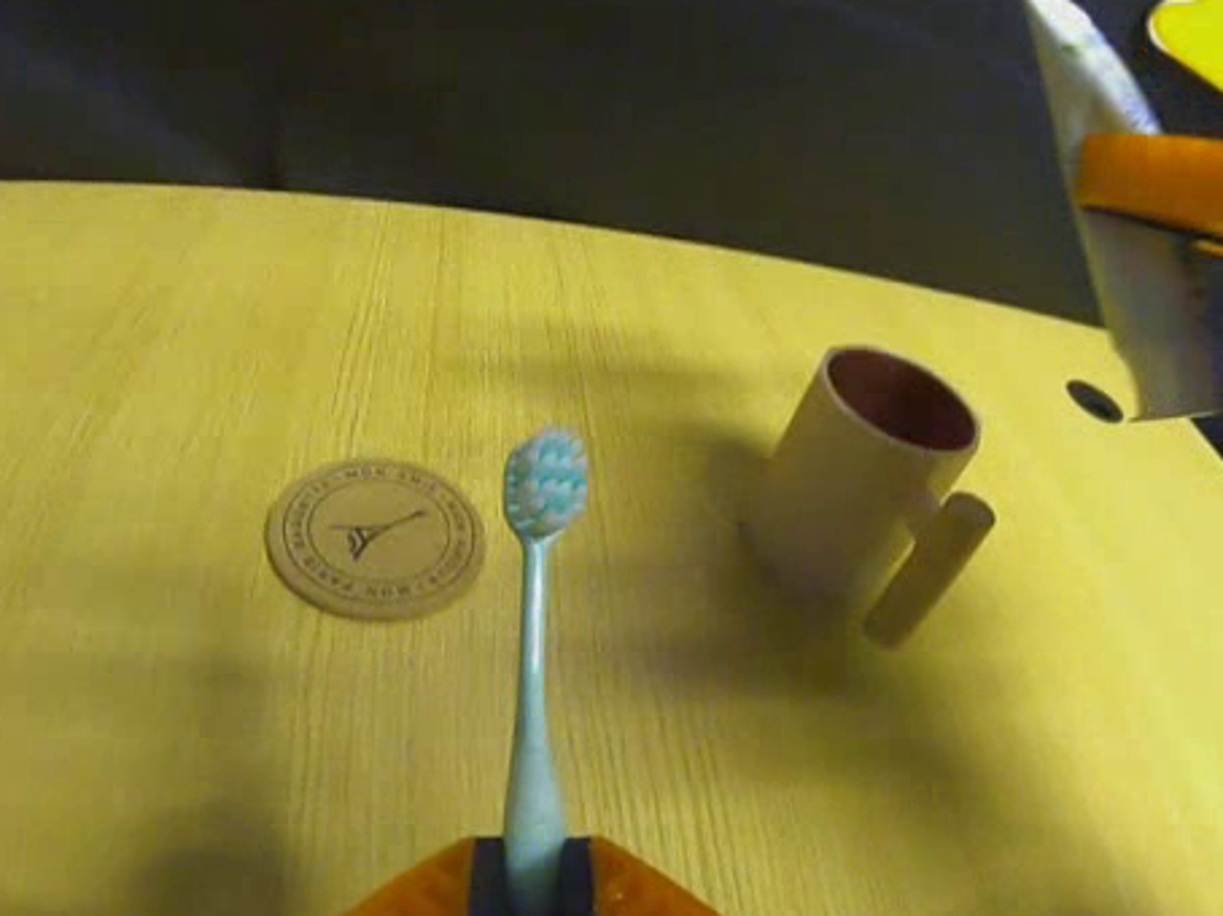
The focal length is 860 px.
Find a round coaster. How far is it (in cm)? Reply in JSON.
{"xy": [370, 521], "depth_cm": 35.7}
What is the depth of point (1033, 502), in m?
0.470
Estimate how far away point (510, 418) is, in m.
0.431
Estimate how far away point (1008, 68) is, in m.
0.464
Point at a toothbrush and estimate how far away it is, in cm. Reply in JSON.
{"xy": [550, 467], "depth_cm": 15.7}
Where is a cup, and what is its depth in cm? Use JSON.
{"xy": [849, 507], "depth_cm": 33.1}
